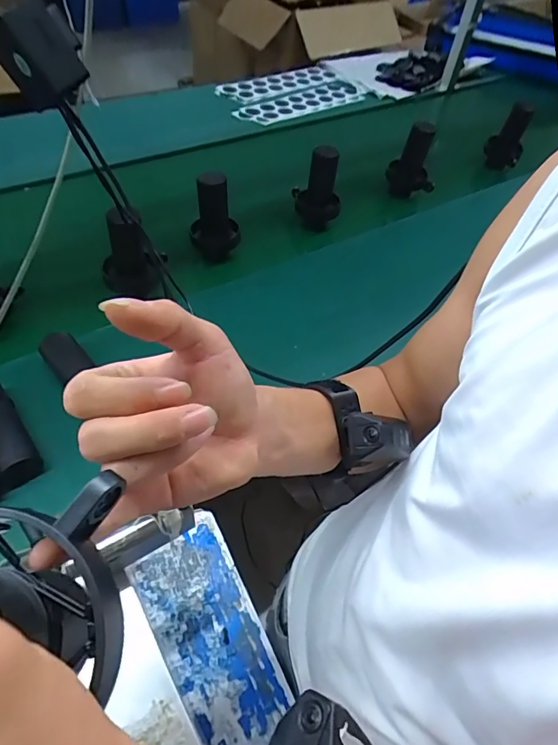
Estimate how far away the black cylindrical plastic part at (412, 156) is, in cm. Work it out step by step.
Edges: (413, 124), (411, 195)
Real size ~ 16.7 cm
Apparent size = sqrt((413 - 411)**2 + (195 - 124)**2) = 71 px
Focal length ~ 460 px
Distance from the camera = focal length * real size / apparent size = 460 * 16.7 / 71 = 108.2 cm
